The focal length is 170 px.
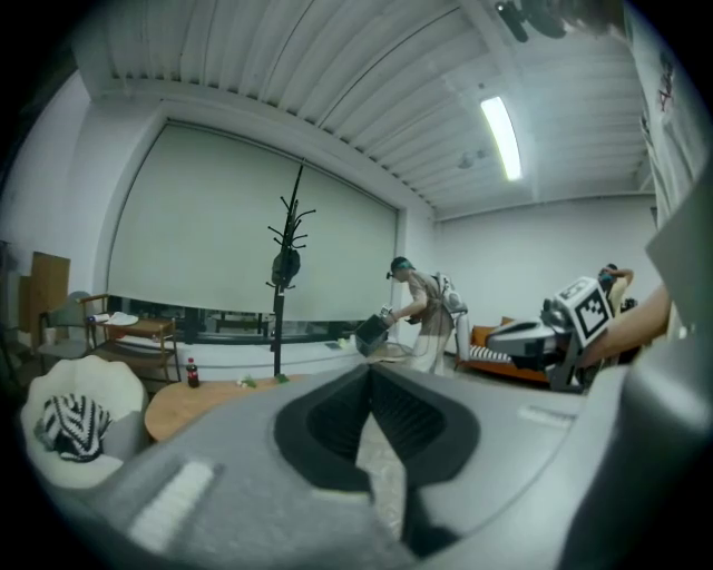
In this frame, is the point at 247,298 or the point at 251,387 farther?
the point at 247,298

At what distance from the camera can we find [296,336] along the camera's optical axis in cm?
184.9

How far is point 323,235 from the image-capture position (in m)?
1.90

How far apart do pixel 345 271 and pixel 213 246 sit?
144.7cm

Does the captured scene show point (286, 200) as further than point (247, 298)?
Yes

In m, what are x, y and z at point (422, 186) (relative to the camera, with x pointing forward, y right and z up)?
(2.441, 0.971, 1.549)

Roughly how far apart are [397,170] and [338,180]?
0.89 m

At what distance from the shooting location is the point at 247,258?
139.4cm

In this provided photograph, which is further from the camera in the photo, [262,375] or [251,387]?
[262,375]

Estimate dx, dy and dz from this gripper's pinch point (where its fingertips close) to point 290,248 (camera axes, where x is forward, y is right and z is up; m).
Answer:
(1.084, -0.556, 0.300)

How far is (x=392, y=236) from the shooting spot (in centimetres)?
266.4

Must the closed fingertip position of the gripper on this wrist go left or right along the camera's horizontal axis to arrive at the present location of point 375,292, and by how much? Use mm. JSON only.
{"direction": "right", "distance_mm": 181}

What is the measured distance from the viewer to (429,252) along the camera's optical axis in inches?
120.00

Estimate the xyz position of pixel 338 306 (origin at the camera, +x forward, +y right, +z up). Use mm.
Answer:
(2017, -303, -309)

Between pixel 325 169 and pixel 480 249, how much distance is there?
2.76m

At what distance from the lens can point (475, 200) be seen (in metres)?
2.50

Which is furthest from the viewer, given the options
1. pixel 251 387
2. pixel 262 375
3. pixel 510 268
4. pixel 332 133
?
pixel 510 268

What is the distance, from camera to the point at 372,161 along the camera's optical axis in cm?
202.5

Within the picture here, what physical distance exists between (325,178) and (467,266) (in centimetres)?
269.0

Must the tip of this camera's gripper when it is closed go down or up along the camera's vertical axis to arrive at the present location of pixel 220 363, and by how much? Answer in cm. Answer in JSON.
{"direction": "down", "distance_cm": 62.6}

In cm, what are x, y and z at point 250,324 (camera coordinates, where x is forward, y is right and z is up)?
(159.1, -122.1, -46.8)

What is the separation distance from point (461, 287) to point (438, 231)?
1.25 metres

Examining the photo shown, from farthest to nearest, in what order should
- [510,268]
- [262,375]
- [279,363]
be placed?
[510,268] → [262,375] → [279,363]

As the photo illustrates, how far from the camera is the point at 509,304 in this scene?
2.14 metres

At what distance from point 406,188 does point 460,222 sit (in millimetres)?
1286

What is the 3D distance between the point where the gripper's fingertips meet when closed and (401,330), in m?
2.52

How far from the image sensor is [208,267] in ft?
3.83
